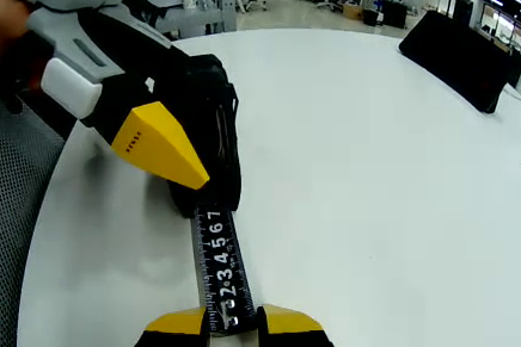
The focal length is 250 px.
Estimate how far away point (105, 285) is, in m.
0.14
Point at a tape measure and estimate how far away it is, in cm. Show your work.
Position in the image: (225, 292)
Edge pixels: (197, 274), (243, 263)
Span in the image = √((243 − 197)² + (274 − 263)²) = 47 px
Real span ≈ 2.4 cm
Depth = focal length × real span / span in the image = 250 × 2.4 / 47 = 12.8 cm
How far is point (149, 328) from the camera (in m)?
0.08
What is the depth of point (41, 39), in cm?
8.9
